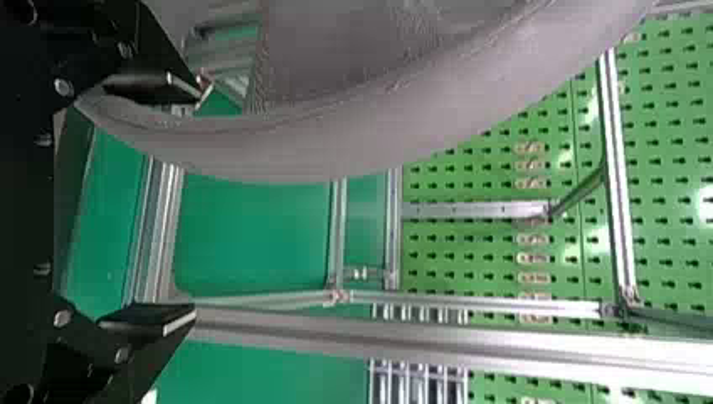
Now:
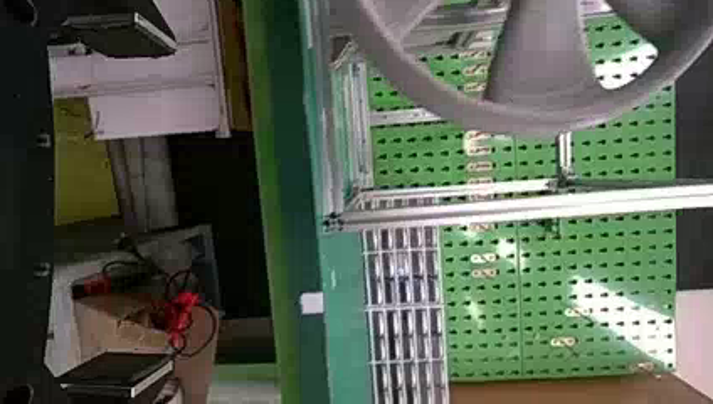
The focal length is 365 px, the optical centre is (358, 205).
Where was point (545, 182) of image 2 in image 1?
[597, 307]
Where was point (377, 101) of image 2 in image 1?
[413, 193]
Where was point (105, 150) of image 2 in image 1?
hidden
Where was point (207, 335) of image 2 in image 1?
out of view
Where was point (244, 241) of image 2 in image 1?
hidden
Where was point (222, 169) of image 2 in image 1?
hidden
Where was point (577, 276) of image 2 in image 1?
out of view
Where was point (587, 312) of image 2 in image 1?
out of view
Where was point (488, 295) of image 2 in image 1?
out of view
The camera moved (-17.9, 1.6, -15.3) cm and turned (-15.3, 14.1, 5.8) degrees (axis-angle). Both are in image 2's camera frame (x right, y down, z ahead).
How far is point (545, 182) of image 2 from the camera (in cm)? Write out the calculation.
In image 1: (597, 307)
Lens distortion: small
Without the rotation = (597, 307) rotated by (15.3, -14.1, -5.8) degrees = (483, 184)
Disparity in x = 483 - 545 = -62 px
Pixels from centre = 483 - 358 = 125 px
Depth = (focal length * move right - pixels from centre * move ahead) / disparity = (365 * (-17.9) - 125 * (-15.3)) / (-62) = (-6533.5 - (-1912.5)) / (-62) = -4621 / (-62) = 74.5 cm
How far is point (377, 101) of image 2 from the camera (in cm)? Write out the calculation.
In image 1: (413, 193)
Lens distortion: small
Without the rotation = (413, 193) rotated by (15.3, -14.1, -5.8) degrees = (316, 91)
Disparity in x = 316 - 377 = -61 px
Pixels from centre = 316 - 358 = -42 px
Depth = (focal length * move right - pixels from centre * move ahead) / disparity = (365 * (-17.9) - (-42) * (-15.3)) / (-61) = (-6533.5 - 642.6) / (-61) = -7176.1 / (-61) = 117.6 cm
